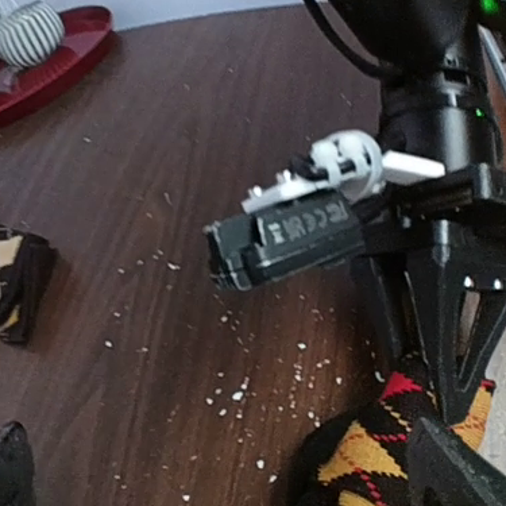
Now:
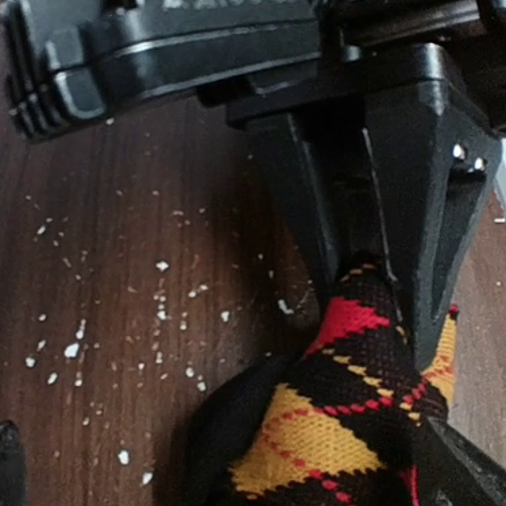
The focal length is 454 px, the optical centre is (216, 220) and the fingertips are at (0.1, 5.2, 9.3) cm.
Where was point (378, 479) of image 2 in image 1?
[396, 480]
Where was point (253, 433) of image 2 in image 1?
[333, 448]
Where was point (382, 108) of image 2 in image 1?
[414, 261]
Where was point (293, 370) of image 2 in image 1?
[363, 413]
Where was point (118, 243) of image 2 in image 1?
[274, 330]
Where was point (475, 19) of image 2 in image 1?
[470, 202]
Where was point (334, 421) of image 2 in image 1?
[377, 443]
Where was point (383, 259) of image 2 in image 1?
[421, 350]
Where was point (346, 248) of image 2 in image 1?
[407, 340]
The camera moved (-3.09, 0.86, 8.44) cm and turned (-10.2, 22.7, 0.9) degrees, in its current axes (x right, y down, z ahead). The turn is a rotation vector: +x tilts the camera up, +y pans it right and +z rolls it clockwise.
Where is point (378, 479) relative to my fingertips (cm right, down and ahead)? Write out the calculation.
In image 1: (396, 480)
Lens distortion: too large to triangulate
Estimated depth ≈ 8.9 cm
Right of the camera ≈ 3.7 cm
Down from the camera ≈ 6.0 cm
Offset = (right, down, depth) - fingertips = (3.7, 6.0, 8.9) - (0.1, 5.2, 9.3) = (3.6, 0.8, -0.4) cm
Would closing now pinch that exact spot? maybe
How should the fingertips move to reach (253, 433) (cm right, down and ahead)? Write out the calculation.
In image 1: (333, 448)
Lens distortion: too large to triangulate
Estimated depth ≈ 11.5 cm
Right of the camera ≈ 1.0 cm
Down from the camera ≈ 5.8 cm
Offset = (right, down, depth) - fingertips = (1.0, 5.8, 11.5) - (0.1, 5.2, 9.3) = (0.9, 0.6, 2.2) cm
Would closing now pinch that exact spot? no
